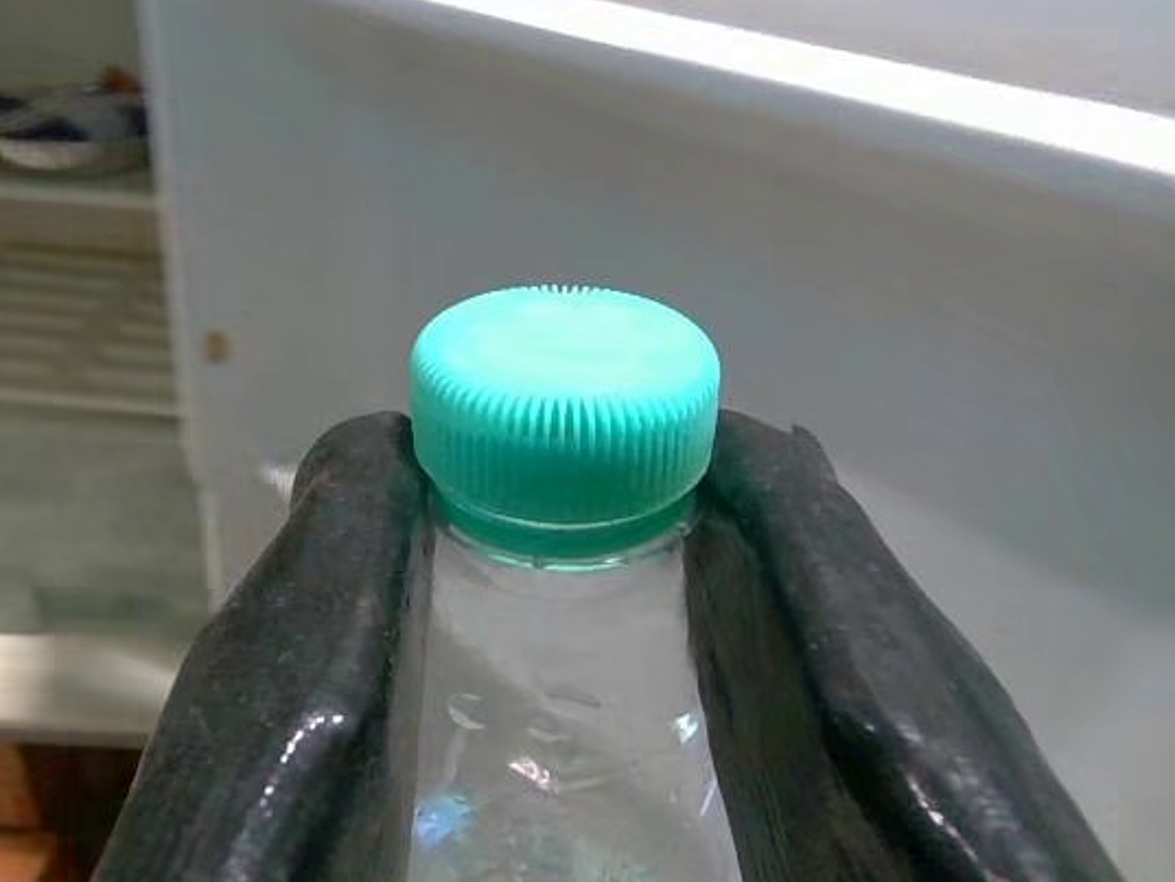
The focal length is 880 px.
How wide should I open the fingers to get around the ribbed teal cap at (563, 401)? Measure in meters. about 0.028 meters
